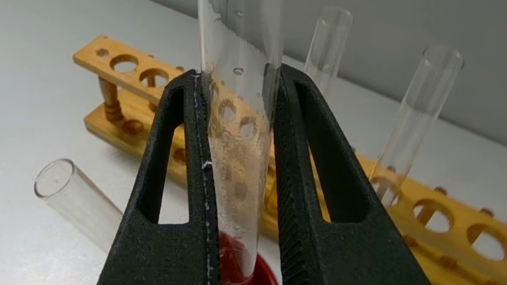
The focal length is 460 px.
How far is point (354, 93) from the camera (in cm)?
47.6
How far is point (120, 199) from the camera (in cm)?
36.5
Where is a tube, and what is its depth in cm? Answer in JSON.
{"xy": [441, 65], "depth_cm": 19.7}
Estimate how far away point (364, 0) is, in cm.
43.2
